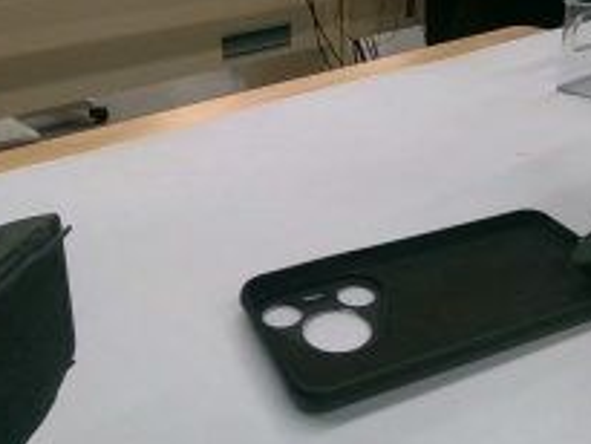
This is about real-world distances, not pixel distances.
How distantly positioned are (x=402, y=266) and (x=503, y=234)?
0.061 metres

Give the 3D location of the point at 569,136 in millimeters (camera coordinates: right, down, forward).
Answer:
(190, -59, 431)

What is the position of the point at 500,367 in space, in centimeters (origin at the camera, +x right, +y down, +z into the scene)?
(7.9, 5.6, 24.4)

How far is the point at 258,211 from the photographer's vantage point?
0.362m

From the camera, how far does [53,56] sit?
140.6 centimetres

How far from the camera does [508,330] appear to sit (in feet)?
0.824

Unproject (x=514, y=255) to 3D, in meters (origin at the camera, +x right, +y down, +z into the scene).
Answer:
(0.108, 0.016, 0.308)

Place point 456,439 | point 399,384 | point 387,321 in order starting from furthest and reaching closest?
point 387,321 > point 399,384 > point 456,439

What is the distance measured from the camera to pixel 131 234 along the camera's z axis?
34.6cm

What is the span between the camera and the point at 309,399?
0.227 m

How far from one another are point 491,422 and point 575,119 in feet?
1.020

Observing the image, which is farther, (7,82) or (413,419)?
(7,82)

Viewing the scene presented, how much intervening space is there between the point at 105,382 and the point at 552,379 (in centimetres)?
17.2

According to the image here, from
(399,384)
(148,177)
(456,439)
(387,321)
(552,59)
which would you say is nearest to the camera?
(456,439)

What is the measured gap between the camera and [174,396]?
23.9cm

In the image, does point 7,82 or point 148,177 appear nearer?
point 148,177

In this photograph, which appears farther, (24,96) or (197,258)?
(24,96)

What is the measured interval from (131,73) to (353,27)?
26.09 inches

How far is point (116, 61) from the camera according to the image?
4.887ft

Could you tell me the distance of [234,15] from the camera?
1595 mm

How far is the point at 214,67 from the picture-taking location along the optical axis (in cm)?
163.4

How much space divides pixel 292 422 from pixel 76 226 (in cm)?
19.3

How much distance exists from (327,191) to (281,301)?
11.0cm
